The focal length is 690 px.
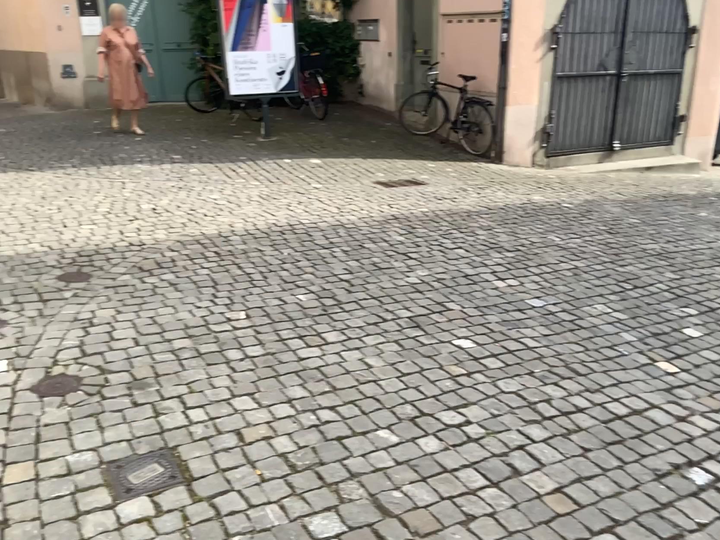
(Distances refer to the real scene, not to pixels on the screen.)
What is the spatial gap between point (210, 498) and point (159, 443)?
395 millimetres

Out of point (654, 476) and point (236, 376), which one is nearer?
point (654, 476)

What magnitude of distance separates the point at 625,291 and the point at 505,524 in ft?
8.43

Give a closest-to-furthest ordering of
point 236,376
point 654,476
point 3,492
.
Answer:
1. point 3,492
2. point 654,476
3. point 236,376

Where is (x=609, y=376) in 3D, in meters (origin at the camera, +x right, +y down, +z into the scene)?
(1.13, 0.48, 3.12)

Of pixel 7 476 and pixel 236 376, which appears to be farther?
pixel 236 376

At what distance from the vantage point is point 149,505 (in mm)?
2102

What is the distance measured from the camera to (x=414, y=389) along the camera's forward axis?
2900 millimetres

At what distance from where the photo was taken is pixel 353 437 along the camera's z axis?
98.8 inches

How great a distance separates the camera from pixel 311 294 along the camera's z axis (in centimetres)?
394

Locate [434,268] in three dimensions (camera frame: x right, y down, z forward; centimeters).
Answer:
(49, -1, 451)

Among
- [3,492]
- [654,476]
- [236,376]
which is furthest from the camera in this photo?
[236,376]

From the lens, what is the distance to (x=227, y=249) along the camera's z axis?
184 inches

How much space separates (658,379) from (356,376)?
138cm

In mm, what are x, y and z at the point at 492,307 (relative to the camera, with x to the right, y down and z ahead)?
(749, 214, 3882)

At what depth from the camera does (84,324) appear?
3.42 metres

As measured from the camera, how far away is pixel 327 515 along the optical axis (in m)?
2.08

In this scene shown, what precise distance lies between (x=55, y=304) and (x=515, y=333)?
2.43 metres

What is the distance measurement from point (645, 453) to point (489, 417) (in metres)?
0.57

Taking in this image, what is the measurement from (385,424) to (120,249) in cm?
270

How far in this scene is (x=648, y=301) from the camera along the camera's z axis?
4.13 meters

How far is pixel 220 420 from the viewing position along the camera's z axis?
8.46 ft

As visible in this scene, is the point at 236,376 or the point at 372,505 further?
the point at 236,376
